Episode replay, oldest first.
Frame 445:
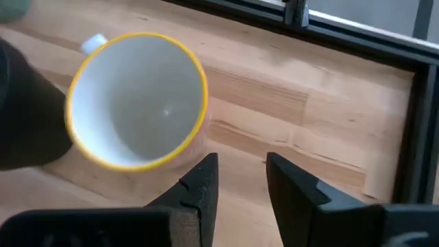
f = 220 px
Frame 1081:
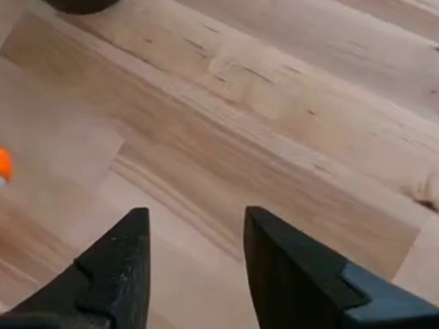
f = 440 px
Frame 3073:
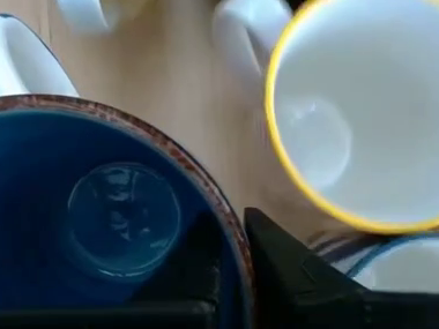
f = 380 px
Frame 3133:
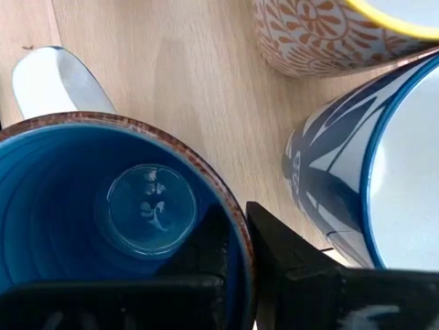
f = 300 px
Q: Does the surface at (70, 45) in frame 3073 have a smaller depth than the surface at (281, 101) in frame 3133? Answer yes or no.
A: No.
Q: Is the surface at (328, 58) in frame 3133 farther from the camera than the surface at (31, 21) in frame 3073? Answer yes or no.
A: No.
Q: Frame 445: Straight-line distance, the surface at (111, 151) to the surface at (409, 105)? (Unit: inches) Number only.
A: 11.1
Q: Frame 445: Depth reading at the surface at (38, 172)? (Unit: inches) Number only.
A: 9.0
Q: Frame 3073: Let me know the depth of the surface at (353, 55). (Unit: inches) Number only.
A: 6.6
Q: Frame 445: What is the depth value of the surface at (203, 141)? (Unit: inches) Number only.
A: 9.0
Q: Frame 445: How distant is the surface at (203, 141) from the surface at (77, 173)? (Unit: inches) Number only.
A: 5.2
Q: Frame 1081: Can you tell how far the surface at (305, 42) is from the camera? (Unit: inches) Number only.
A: 10.8
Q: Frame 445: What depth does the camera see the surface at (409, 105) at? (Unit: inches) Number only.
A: 9.1
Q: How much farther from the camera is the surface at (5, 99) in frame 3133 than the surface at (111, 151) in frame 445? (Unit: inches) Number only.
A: 2.9
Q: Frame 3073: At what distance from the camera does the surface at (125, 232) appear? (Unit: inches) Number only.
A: 5.6
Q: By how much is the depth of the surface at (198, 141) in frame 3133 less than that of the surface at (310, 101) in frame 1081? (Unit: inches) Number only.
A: 2.1
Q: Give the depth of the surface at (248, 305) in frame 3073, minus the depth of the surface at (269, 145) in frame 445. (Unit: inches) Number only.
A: -5.9
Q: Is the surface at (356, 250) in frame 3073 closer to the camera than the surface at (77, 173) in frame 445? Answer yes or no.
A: Yes.
